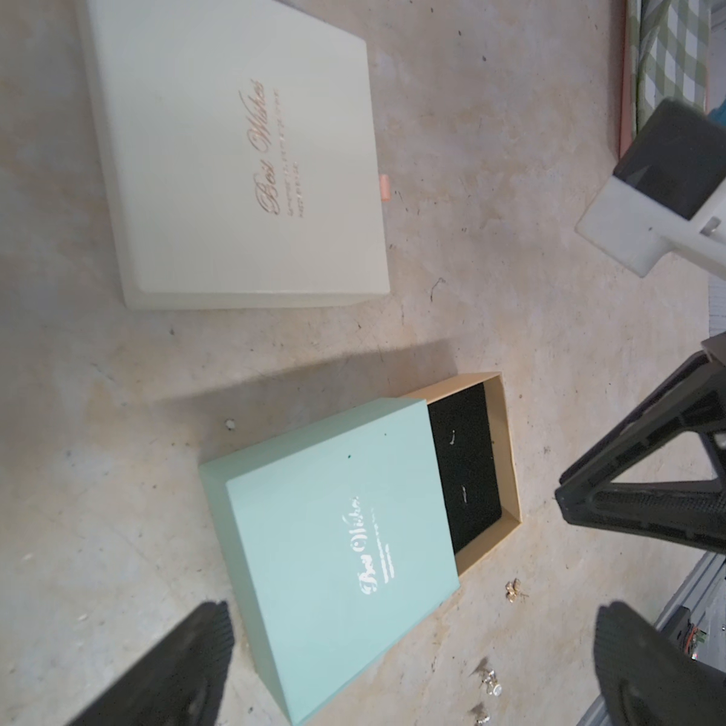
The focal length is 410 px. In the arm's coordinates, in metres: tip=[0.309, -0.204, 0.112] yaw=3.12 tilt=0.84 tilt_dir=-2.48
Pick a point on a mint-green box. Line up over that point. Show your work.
Mint-green box: pixel (328, 512)
Spot straight below the gripper: (284, 542)
Offset right in the picture ≈ 0.018 m
Offset up in the picture ≈ 0.006 m
Picture right, in the arm's axes = (cos(yaw), sin(yaw)) = (cos(3.12), sin(3.12)) = (-1.000, 0.022)
Picture up, in the arm's axes = (-sin(yaw), cos(yaw)) = (-0.022, -1.000)
Move = offset right × picture right + offset up × picture up = 0.018 × (-1.000, 0.022) + 0.006 × (-0.022, -1.000) = (-0.018, -0.006) m
Target = tip + move = (0.309, -0.204) + (-0.018, -0.006) = (0.291, -0.210) m
Length of the move = √((-0.018)² + (-0.006)²) = 0.019 m
Lined up already (within 0.02 m)? 0.019 < 0.02, so yes
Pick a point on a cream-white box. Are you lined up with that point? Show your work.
Cream-white box: pixel (232, 86)
Spot straight below the gripper: (284, 542)
Offset right in the picture ≈ -0.019 m
Offset up in the picture ≈ 0.142 m
Picture right, in the arm's axes = (cos(yaw), sin(yaw)) = (cos(3.12), sin(3.12)) = (-1.000, 0.022)
Picture up, in the arm's axes = (-sin(yaw), cos(yaw)) = (-0.022, -1.000)
Move = offset right × picture right + offset up × picture up = -0.019 × (-1.000, 0.022) + 0.142 × (-0.022, -1.000) = (0.016, -0.142) m
Target = tip + move = (0.309, -0.204) + (0.016, -0.142) = (0.325, -0.346) m
Length of the move = √(0.016² + (-0.142)²) = 0.143 m
Lined up (within 0.02 m)? 0.143 ≥ 0.02, so no
